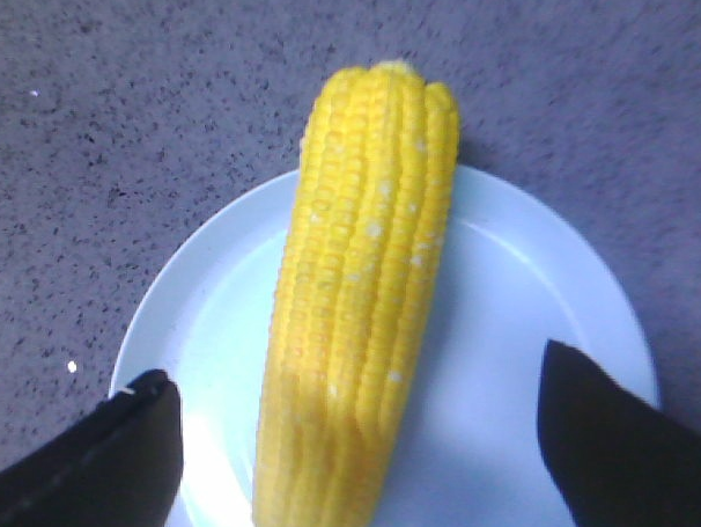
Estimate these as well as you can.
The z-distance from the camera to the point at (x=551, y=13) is 24.9 centimeters.
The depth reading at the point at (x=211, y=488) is 20.5 centimeters.
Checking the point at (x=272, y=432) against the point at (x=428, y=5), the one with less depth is the point at (x=272, y=432).
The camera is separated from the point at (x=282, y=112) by 25.2 centimeters.
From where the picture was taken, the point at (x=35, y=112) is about 27.0 centimeters away.
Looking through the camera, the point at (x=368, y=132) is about 16.9 centimeters away.
